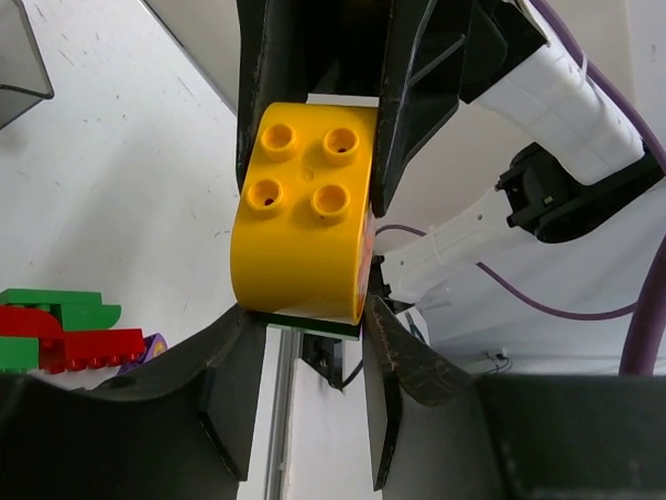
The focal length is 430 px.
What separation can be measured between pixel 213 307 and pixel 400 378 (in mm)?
422

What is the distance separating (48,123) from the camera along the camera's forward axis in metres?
0.367

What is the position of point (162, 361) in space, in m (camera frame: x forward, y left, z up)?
(0.086, 0.034, -0.023)

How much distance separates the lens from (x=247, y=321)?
11.6cm

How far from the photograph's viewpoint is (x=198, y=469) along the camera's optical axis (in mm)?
74

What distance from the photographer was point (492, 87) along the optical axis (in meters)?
0.277

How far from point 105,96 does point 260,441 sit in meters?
0.396

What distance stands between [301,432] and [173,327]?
0.722ft

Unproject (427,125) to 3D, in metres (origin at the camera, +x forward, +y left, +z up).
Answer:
(0.152, -0.033, 0.044)

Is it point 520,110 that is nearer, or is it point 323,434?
point 520,110

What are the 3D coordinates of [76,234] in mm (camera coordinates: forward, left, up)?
(354, 213, 13)

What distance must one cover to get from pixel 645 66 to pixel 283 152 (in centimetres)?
84.6

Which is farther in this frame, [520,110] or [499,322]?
[499,322]

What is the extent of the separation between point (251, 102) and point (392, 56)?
0.128 ft

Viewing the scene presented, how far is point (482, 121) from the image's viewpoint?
2.452ft

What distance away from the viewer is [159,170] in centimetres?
47.1

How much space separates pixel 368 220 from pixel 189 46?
670mm

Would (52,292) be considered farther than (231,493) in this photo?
Yes

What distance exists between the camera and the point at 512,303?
1.237 metres

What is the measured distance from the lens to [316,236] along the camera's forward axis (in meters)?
0.098

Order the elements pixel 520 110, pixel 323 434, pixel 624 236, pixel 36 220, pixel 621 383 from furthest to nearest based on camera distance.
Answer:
pixel 624 236 → pixel 323 434 → pixel 36 220 → pixel 520 110 → pixel 621 383

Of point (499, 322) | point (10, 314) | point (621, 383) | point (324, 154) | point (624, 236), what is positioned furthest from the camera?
point (499, 322)

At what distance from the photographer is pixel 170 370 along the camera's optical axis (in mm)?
81
